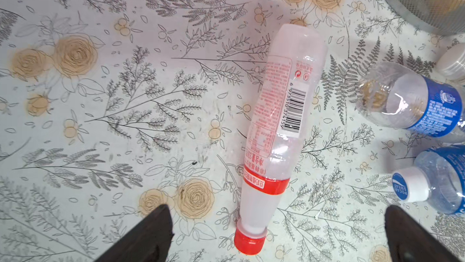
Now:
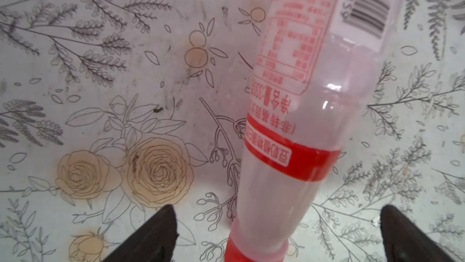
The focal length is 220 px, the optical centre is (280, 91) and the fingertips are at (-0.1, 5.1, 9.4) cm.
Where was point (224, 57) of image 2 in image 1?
[229, 132]
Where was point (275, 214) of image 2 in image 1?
[259, 214]
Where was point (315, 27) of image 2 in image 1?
[271, 131]
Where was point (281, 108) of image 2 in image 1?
[259, 163]
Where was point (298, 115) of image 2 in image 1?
[267, 166]
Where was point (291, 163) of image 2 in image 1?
[265, 187]
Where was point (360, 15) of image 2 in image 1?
[288, 125]
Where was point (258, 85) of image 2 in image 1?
[249, 152]
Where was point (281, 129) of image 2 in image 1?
[260, 172]
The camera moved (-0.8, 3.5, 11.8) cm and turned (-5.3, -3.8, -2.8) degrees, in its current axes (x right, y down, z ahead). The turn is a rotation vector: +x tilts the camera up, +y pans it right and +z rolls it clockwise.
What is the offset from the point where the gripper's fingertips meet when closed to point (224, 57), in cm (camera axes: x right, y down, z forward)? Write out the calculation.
In image 1: (229, 132)
Lens distortion: small, but non-square pixels can throw off triangulation
Depth by eye ≈ 12.7 cm
Right of the camera ≈ -3.2 cm
Down from the camera ≈ -1.8 cm
From the fingertips = (right, down, depth) − fingertips = (-3.2, -1.8, 12.7) − (-0.1, 5.1, 9.4) = (-3.1, -6.9, 3.3) cm
Would closing now pinch that exact spot? no
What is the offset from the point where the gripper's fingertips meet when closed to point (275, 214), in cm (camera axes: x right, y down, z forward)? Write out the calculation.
In image 1: (259, 214)
Lens distortion: small, but non-square pixels can throw off triangulation
Depth by eye ≈ 9.6 cm
Right of the camera ≈ -0.2 cm
Down from the camera ≈ 5.0 cm
From the fingertips = (right, down, depth) − fingertips = (-0.2, 5.0, 9.6) − (-0.1, 5.1, 9.4) = (-0.1, -0.1, 0.2) cm
Would closing now pinch that exact spot? yes
